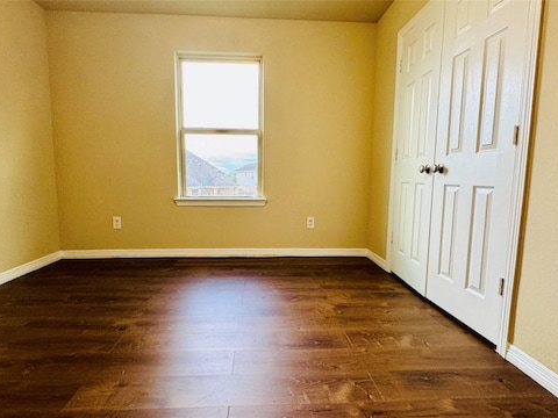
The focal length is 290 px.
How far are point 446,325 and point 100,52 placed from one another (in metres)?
3.49

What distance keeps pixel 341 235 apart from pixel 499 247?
66.2 inches

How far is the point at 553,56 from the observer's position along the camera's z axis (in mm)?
1155

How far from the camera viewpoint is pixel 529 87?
1242mm

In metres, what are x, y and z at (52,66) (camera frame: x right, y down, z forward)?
(-2.08, -1.31, 2.60)

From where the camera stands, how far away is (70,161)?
2.71m

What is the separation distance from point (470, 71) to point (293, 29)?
1754 mm

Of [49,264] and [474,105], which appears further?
[49,264]

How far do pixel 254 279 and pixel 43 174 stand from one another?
2.15 meters

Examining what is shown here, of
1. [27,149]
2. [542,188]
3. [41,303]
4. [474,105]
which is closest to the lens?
[542,188]

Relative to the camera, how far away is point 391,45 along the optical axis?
2532 mm

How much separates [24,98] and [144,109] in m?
0.92

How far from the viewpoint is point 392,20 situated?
2.50 m

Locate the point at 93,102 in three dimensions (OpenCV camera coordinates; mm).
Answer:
(-1749, -1001, 2673)

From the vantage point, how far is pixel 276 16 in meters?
2.68

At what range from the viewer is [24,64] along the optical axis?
235cm

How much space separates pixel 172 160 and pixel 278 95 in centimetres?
121

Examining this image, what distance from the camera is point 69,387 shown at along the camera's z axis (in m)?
1.11

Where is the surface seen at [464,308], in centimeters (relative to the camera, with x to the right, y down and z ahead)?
(103, 56, 164)

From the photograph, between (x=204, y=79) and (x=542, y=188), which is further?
(x=204, y=79)

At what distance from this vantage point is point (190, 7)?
2.52 metres

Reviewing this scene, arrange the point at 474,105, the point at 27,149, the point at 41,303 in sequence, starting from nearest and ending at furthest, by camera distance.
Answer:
the point at 474,105 < the point at 41,303 < the point at 27,149
